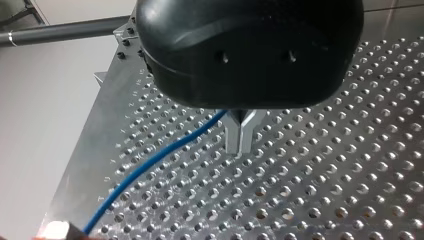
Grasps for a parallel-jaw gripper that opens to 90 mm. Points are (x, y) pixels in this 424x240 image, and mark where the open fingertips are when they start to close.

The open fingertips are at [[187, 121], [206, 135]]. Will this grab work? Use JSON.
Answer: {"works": false, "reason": "slips"}

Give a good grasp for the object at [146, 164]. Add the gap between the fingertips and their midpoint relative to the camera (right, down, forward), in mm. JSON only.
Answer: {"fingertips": [[143, 156], [161, 174]], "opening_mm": 30, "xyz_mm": [-59, 36, 288]}

